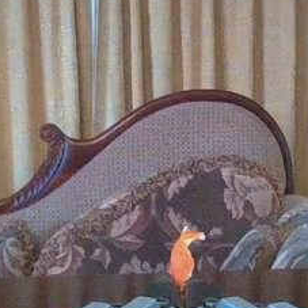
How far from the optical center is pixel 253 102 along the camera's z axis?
71.51 inches

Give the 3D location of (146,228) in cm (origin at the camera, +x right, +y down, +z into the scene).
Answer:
(-2.2, 21.0, 149.1)

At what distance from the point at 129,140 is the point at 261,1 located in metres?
1.017

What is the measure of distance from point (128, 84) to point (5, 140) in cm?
57.1

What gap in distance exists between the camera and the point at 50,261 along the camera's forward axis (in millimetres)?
1467

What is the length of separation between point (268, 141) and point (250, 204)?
0.344 meters

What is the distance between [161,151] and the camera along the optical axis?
1.707 metres

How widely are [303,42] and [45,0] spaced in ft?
3.693

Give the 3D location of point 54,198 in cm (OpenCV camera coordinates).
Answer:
(-32.2, 14.7, 173.2)

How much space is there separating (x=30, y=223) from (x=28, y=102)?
0.708 metres

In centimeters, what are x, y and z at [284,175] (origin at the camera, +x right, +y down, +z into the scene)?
(43.9, 7.3, 178.7)

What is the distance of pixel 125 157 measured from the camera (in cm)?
172.3

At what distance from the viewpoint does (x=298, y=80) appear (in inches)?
92.33

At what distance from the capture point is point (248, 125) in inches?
69.32

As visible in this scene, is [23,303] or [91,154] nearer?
[23,303]

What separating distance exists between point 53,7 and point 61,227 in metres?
1.010

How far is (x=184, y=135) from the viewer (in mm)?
1724

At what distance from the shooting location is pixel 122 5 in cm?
224.2

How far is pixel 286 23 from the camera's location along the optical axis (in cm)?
231.4

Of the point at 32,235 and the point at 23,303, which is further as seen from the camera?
the point at 32,235
